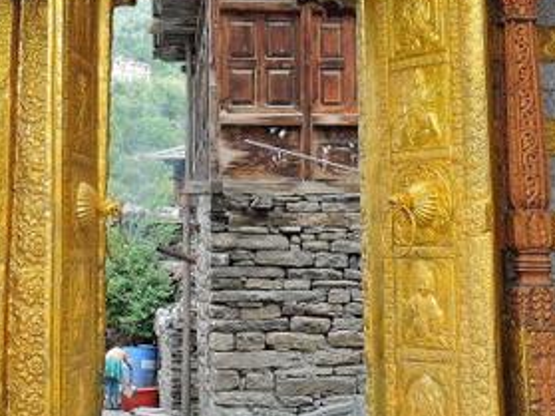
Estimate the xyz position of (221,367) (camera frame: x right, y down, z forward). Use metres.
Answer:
(-0.67, 1.85, 10.07)

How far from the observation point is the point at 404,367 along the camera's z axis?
4747mm

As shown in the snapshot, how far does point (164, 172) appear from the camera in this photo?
4599cm

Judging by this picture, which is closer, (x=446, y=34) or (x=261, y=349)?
(x=446, y=34)

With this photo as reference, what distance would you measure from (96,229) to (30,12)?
1.34 meters

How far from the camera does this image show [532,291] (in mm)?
4298

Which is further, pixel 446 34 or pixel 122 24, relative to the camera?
pixel 122 24

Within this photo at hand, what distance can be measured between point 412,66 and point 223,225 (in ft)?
19.5

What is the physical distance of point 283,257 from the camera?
406 inches

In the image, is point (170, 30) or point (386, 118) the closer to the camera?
point (386, 118)

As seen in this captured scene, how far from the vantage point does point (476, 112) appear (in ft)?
14.0

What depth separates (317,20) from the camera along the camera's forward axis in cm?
1090

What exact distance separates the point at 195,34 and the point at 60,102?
8978mm

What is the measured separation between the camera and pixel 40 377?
4677 mm

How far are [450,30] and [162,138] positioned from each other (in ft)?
151

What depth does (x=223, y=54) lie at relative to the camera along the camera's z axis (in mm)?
10629

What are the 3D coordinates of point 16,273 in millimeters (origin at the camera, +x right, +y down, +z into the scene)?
(-1474, 367, 4725)

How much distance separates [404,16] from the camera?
15.3 feet

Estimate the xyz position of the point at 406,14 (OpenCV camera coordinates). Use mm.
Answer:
(723, -1082, 4655)

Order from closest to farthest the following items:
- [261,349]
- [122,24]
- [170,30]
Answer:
[261,349], [170,30], [122,24]

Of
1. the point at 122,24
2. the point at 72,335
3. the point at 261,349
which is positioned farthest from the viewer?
the point at 122,24

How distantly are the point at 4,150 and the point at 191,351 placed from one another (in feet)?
28.0

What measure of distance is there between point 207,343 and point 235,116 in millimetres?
2807
